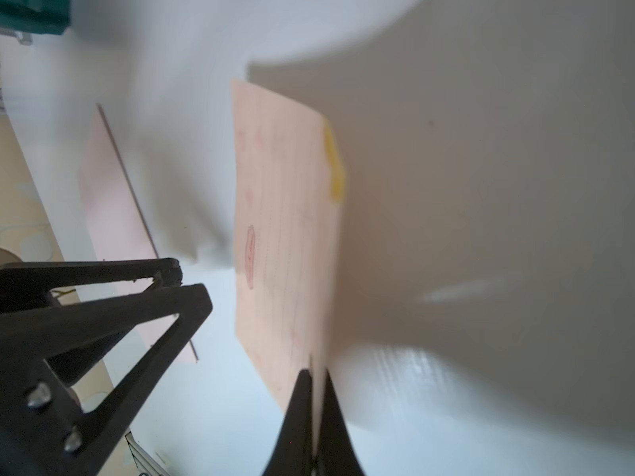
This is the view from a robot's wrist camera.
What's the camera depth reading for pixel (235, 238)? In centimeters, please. 13.8
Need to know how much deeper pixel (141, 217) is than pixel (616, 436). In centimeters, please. 13.3
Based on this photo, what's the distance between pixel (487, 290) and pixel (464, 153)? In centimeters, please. 3.6
